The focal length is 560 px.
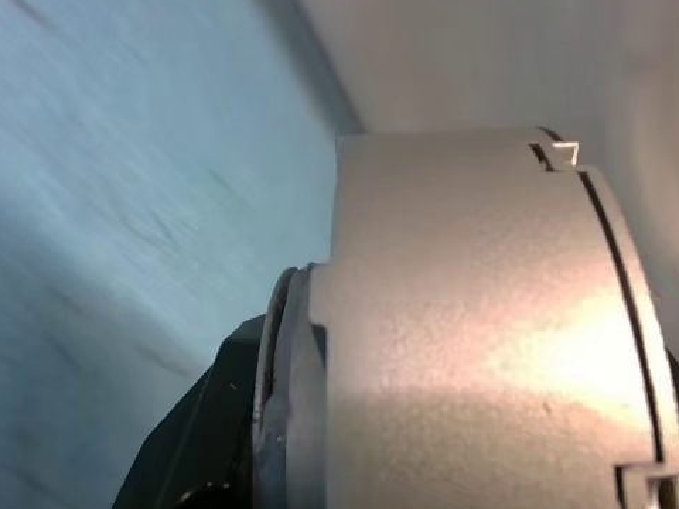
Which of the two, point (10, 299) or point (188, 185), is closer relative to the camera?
point (10, 299)

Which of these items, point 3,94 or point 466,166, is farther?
point 3,94

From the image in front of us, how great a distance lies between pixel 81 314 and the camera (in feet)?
0.574

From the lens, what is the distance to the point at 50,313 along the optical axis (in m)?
0.165

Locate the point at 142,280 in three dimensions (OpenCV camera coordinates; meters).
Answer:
(-0.072, 0.010, 0.206)

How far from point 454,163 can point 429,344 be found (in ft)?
0.095

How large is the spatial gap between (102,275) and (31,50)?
0.271ft

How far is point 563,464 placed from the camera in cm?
5.6

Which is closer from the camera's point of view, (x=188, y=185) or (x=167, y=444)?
(x=167, y=444)

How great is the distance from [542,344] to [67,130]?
0.628 ft

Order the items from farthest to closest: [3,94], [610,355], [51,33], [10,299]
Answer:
1. [51,33]
2. [3,94]
3. [10,299]
4. [610,355]

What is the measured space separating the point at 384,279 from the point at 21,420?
12.2cm

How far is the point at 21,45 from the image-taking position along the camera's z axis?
0.642 ft

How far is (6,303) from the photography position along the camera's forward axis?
153 mm

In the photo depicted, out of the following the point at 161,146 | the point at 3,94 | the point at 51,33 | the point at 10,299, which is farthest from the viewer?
the point at 161,146

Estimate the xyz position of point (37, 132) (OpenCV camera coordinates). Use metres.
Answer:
(-0.099, -0.040, 0.189)

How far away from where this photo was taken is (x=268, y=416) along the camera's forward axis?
65mm

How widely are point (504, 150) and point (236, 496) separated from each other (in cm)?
5.7

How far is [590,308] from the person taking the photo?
62 mm

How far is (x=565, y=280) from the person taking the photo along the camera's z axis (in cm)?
6.3

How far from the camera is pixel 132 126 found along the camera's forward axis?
0.776 feet

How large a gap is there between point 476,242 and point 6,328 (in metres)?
0.135

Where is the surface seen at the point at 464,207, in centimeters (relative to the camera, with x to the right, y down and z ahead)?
(1.6, -0.6, 7.1)
